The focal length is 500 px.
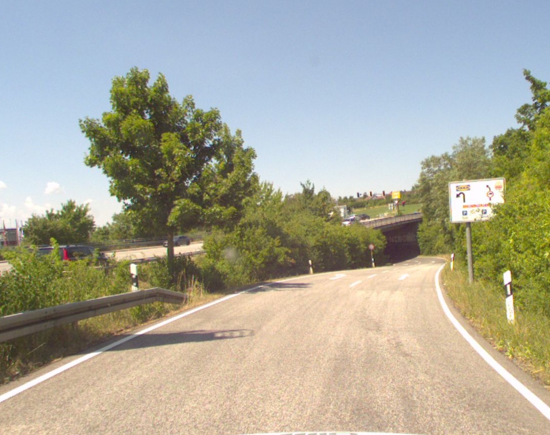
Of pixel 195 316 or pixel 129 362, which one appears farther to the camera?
pixel 195 316

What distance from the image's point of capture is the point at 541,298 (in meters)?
9.29

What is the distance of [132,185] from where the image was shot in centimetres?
1615

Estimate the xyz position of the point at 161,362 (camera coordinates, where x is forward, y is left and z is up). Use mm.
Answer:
(6488, 1457, -1864)

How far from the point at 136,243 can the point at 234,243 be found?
50689 mm

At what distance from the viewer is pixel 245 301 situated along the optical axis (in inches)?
513

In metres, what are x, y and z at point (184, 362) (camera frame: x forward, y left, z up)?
(6.45, 1.15, -1.87)

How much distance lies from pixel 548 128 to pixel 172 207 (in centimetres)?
1816

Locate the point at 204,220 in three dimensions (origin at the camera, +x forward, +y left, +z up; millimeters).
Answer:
(15699, 2154, -112)

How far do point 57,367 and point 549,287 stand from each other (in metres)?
8.57

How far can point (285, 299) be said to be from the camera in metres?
13.7

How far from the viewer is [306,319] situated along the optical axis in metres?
10.1

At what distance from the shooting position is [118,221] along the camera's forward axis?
7270 cm

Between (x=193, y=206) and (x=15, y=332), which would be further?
(x=193, y=206)

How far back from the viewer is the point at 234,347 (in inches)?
289

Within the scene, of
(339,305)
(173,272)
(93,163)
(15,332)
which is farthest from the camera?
(93,163)

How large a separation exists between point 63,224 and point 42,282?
182 ft

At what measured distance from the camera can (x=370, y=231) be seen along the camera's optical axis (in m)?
59.2

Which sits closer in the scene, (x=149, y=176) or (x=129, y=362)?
(x=129, y=362)

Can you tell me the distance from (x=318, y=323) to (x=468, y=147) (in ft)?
125

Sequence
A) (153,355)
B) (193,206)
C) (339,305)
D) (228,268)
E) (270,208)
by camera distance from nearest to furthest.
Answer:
(153,355) → (339,305) → (193,206) → (228,268) → (270,208)

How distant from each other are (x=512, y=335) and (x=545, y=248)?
2.16 meters

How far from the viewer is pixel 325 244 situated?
3771 cm
